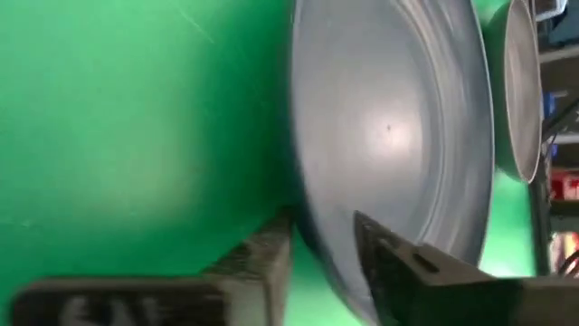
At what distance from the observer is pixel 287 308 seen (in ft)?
0.359

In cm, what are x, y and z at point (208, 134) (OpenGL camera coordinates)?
(-2.5, 0.9, -9.0)

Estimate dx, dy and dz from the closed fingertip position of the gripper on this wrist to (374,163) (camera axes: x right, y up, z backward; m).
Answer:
(0.031, 0.019, -0.035)

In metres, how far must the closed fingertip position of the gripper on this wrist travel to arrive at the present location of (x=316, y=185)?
0.012

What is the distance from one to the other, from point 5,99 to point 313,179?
8.9 cm

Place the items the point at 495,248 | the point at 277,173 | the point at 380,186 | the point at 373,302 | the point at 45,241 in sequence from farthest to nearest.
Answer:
the point at 495,248 > the point at 380,186 > the point at 277,173 > the point at 373,302 > the point at 45,241

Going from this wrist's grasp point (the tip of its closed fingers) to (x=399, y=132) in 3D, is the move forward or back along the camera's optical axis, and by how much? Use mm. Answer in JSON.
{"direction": "forward", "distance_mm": 52}

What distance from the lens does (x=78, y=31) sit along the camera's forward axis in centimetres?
6.9

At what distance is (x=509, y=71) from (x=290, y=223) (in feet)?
1.166

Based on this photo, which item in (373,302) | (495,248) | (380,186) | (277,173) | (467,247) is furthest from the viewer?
(495,248)

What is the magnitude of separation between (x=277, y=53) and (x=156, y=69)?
4.6cm

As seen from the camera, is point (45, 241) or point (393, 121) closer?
point (45, 241)

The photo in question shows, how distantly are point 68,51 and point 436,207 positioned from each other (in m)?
0.189

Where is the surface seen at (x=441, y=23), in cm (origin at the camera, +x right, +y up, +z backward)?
(9.5, 8.8, -18.1)

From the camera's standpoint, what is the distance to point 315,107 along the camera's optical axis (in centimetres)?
11.6

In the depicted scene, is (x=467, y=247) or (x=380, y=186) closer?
(x=380, y=186)

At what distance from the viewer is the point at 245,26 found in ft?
0.330

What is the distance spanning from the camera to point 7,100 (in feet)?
0.200

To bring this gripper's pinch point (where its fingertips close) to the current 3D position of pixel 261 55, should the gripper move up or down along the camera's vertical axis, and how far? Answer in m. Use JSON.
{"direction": "up", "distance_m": 0.058}

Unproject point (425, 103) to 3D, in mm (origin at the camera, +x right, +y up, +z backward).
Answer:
(84, 38, -181)

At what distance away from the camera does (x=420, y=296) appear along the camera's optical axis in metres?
0.059

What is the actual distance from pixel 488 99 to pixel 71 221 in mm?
245

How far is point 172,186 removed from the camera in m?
0.081

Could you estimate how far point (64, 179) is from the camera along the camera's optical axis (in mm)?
65

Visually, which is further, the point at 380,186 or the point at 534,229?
the point at 534,229

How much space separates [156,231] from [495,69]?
295 millimetres

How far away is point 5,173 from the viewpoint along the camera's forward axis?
0.060 meters
